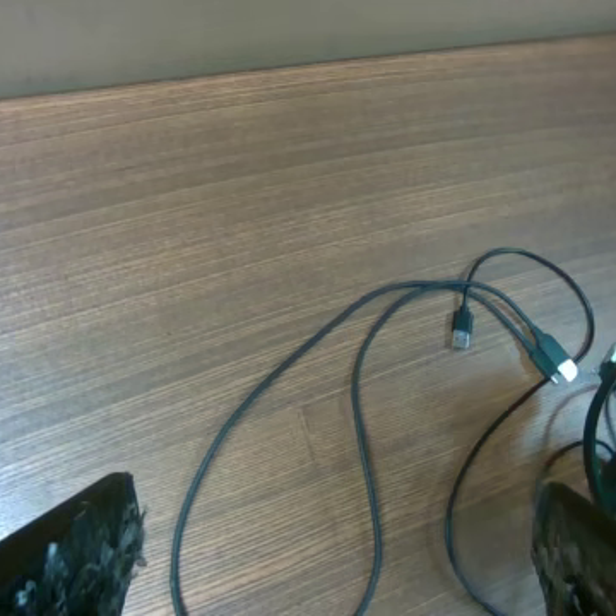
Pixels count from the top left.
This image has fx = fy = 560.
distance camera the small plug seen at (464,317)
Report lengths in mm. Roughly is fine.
435
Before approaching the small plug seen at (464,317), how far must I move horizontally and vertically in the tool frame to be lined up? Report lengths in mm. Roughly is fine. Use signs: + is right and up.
(+94, -125)
